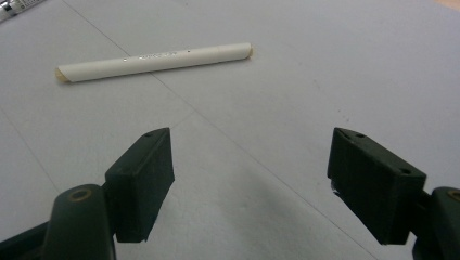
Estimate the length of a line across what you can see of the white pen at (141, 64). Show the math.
Actual size ≈ 14.7 cm
Edges: (56, 75), (252, 51)
Apparent size = √((252 − 56)² + (75 − 51)²) = 197 px
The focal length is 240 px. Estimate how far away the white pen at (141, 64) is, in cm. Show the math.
Distance = focal length × actual size ÷ apparent size = 240 × 14.7 ÷ 197 = 17.9 cm
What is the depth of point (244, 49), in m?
0.190
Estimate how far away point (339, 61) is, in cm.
20.5
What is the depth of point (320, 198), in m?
0.137
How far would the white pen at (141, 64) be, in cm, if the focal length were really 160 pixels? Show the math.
Distance = focal length × actual size ÷ apparent size = 160 × 14.7 ÷ 197 = 11.9 cm
